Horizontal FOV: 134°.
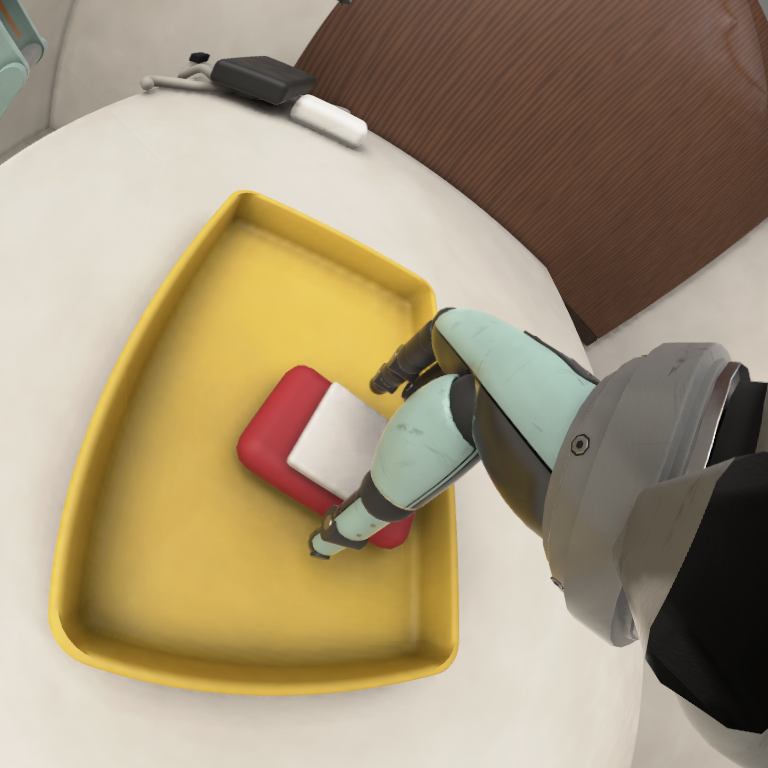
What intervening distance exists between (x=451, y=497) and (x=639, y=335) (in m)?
1.516

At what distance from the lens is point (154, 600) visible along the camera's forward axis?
0.358ft

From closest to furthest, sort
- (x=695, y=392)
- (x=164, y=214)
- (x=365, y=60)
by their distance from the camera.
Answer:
(x=695, y=392) < (x=164, y=214) < (x=365, y=60)

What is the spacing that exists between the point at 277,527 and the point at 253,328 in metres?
0.137

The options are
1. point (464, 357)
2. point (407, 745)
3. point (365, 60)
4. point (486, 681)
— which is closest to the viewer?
point (464, 357)

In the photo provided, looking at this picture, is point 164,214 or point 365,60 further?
point 365,60

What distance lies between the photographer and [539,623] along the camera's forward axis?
0.255 metres

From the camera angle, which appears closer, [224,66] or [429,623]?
[429,623]

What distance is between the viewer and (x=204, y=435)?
0.551ft

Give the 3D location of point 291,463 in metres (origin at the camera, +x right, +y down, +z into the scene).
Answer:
(-0.047, 0.040, 0.159)

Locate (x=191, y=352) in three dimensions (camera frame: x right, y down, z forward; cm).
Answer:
(-12.3, -2.0, 18.4)

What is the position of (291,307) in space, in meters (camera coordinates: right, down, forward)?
(-0.074, -0.061, 0.251)

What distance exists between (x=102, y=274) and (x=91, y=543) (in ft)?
0.607

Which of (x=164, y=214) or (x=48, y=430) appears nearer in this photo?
(x=48, y=430)

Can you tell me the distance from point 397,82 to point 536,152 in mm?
430

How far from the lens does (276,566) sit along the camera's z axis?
15.7cm

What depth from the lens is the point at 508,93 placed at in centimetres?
56.8

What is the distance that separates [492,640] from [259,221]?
43.3 cm

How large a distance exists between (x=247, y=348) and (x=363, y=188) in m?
0.391

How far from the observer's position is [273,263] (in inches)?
10.29

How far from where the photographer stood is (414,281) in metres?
0.322

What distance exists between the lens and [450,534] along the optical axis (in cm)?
19.5

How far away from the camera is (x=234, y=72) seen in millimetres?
341
